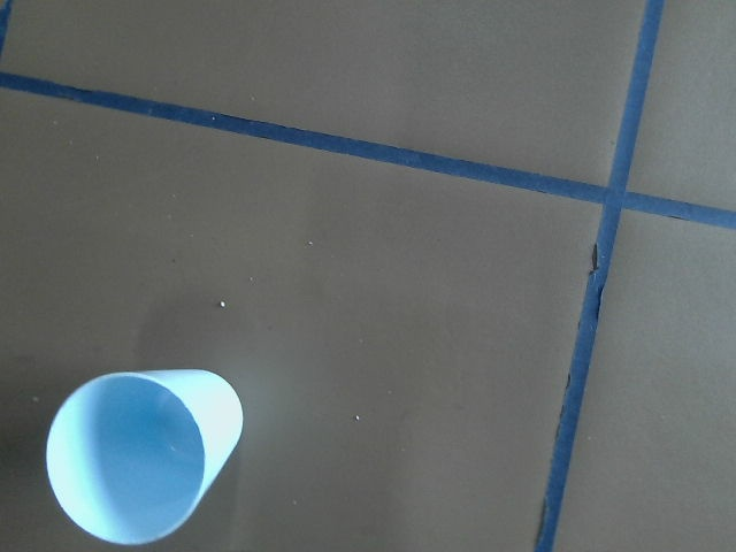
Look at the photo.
Which sits in front relative to the camera, the surface at 311,64 or the surface at 169,492?
Answer:
the surface at 169,492
Checking: how far is the surface at 541,63 from my camera right now in centimetres?
Answer:
about 31.6 centimetres
distance from the surface at 580,326 to the surface at 311,64 in centimetres?
Answer:
about 22.5 centimetres
How far from the camera would you say the surface at 580,326 is in centimetres?
Answer:
about 31.0 centimetres
What distance is the surface at 694,138 from the camera at in centimetres?
Answer:
about 30.8 centimetres
So how far away from us is the surface at 534,133 in this picture in centimetres?
Answer:
about 31.5 centimetres
